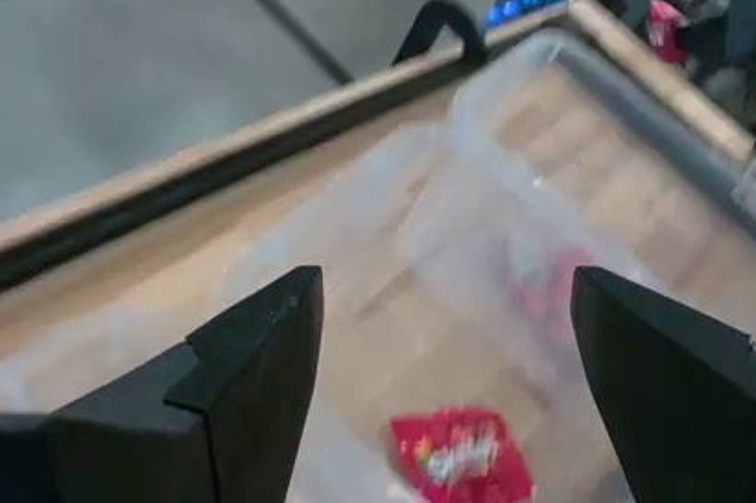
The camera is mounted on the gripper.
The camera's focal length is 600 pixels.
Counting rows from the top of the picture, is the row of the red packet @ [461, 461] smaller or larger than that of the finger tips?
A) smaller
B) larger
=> B
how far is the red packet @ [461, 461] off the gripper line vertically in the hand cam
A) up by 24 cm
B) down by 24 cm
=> B
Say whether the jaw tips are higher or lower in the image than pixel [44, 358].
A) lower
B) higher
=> B
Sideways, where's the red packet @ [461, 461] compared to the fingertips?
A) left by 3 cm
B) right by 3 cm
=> B
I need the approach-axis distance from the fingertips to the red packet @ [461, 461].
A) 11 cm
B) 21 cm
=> B
